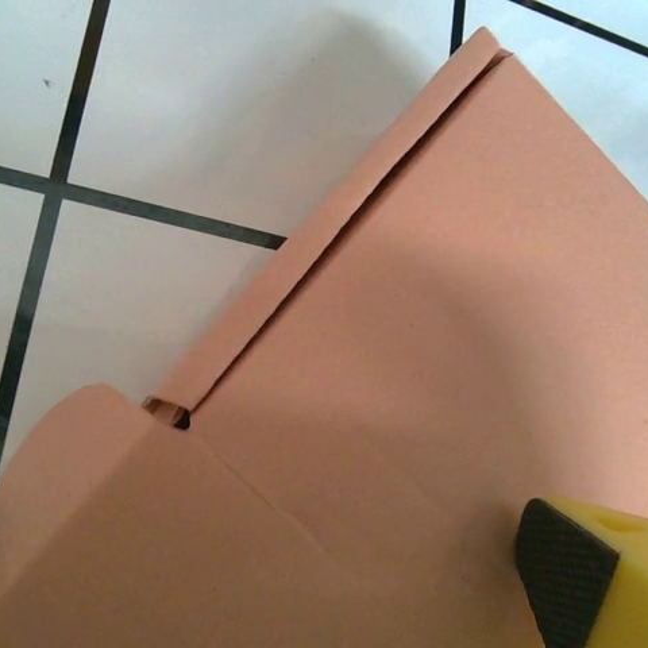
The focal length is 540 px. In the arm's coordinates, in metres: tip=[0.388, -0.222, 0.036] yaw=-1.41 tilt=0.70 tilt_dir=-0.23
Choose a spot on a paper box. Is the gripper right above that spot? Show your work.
Paper box: at (459, 350)
Going straight down, the gripper lands at: (259, 521)
Error right in the picture ≈ 0.036 m
Error up in the picture ≈ 0.031 m
Picture right, in the arm's axes = (cos(yaw), sin(yaw)) = (cos(-1.41), sin(-1.41)) = (0.160, -0.987)
Picture up, in the arm's axes = (-sin(yaw), cos(yaw)) = (0.987, 0.160)
Move = error right × picture right + error up × picture up = 0.036 × (0.160, -0.987) + 0.031 × (0.987, 0.160) = (0.036, -0.031) m
New position = tip + move = (0.388, -0.222) + (0.036, -0.031) = (0.424, -0.253) m
Distance to move = √(0.036² + (-0.031)²) = 0.048 m
Lined up (within 0.02 m)? 0.048 ≥ 0.02, so no
